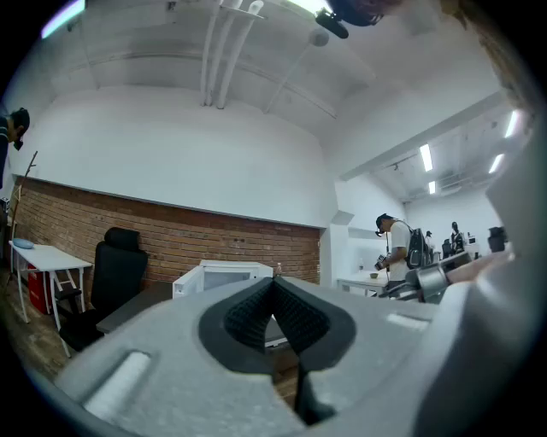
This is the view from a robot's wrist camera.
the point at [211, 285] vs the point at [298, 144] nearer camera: The point at [211, 285].
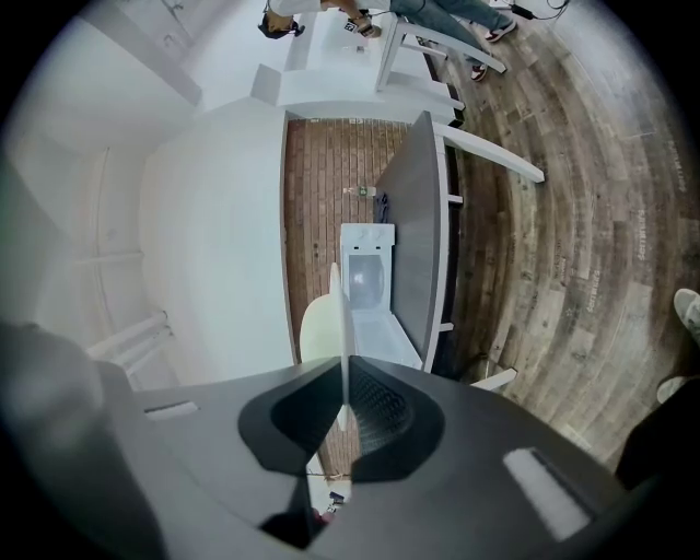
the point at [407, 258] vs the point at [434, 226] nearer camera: The point at [434, 226].
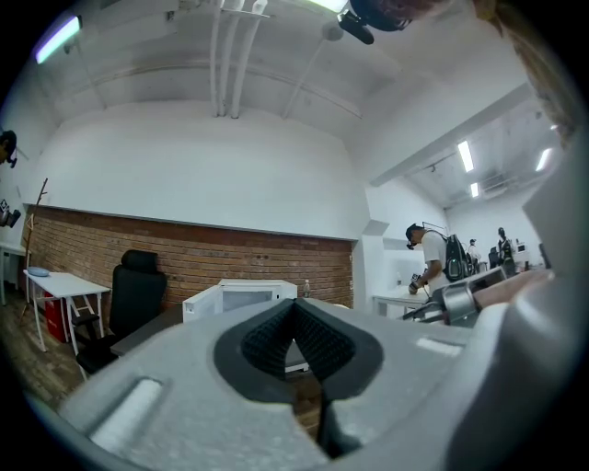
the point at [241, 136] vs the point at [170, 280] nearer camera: The point at [170, 280].
